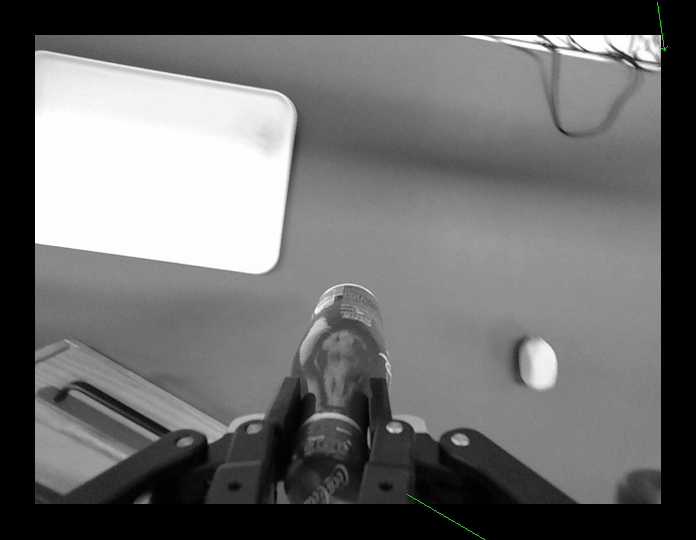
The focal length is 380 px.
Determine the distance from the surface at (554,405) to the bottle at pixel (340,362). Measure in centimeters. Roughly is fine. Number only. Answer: 64
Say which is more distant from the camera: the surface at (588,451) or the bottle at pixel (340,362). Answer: surface at (588,451)
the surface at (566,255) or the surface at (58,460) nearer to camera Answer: surface at (58,460)
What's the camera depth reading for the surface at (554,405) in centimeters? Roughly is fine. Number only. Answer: 65
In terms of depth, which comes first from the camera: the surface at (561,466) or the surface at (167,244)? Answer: surface at (167,244)
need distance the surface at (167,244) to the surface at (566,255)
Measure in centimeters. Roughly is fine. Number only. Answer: 63
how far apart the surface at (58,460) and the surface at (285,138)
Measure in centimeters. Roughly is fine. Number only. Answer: 48
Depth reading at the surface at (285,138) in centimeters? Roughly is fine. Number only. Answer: 56
